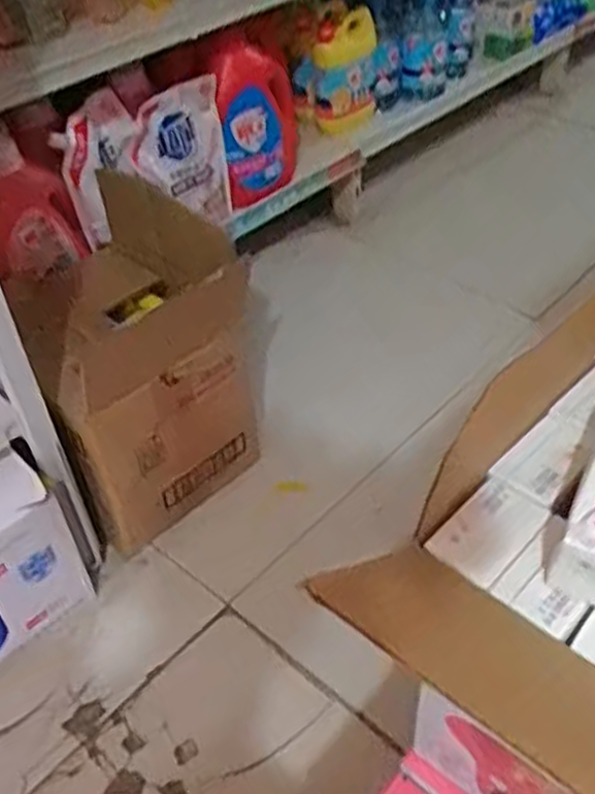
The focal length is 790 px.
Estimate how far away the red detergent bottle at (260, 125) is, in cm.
140.2
